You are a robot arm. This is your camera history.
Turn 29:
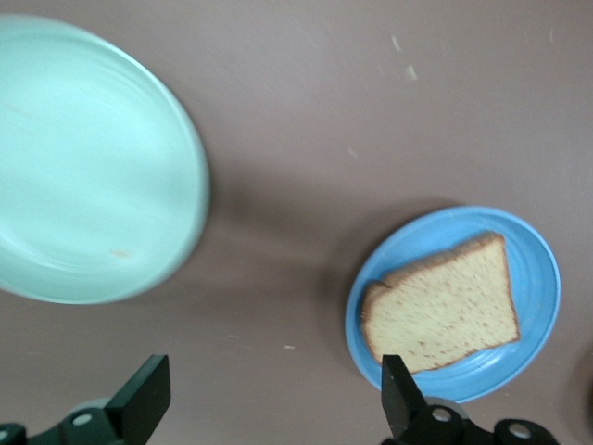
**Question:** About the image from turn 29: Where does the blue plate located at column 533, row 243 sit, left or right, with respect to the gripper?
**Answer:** Right, judging by the image.

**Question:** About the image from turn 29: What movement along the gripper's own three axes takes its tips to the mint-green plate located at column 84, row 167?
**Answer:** I'd say 0.153 meters to the left, 0.097 meters up and 0.115 meters forward.

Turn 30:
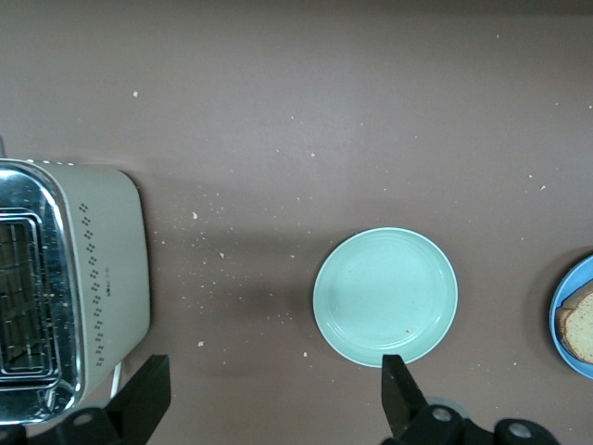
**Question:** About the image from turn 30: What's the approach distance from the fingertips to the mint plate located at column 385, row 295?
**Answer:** It's 0.339 meters.

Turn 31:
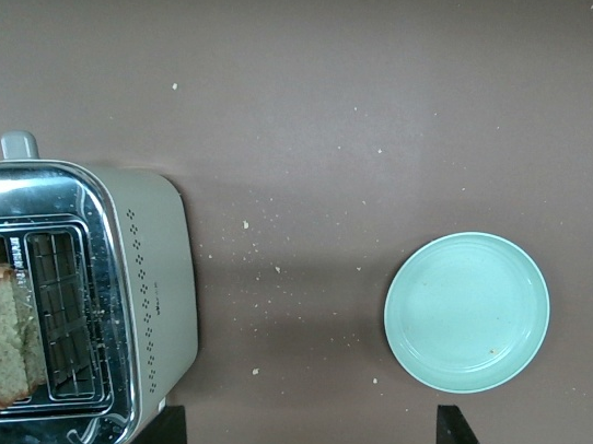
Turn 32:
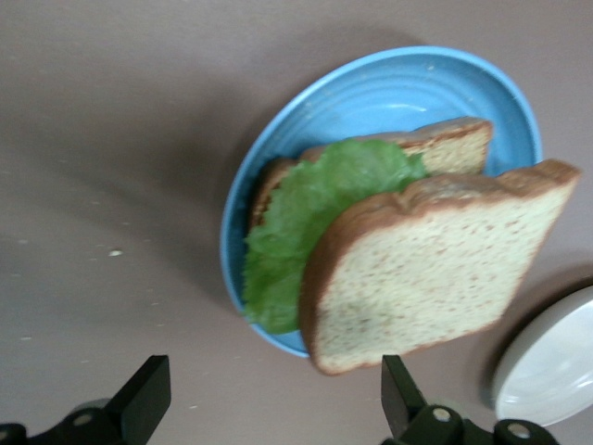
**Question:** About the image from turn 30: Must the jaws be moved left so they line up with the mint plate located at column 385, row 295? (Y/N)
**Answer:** N

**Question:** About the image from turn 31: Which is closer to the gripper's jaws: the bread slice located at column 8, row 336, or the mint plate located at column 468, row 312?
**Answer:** closer: the bread slice

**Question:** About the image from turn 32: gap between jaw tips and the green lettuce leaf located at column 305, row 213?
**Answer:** 0.070 meters in a straight line.

